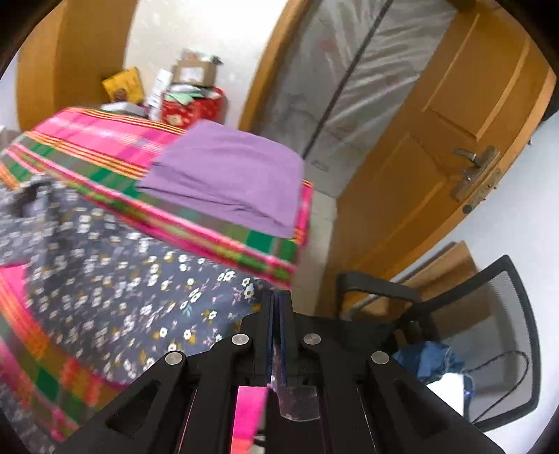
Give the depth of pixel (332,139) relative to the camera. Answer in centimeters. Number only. 137.8
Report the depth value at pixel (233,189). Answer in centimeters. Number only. 26.3
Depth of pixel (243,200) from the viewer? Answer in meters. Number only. 0.263
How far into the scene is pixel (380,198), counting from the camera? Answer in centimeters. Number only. 92.4
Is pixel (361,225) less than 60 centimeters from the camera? no
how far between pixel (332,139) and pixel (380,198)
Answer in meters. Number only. 0.694
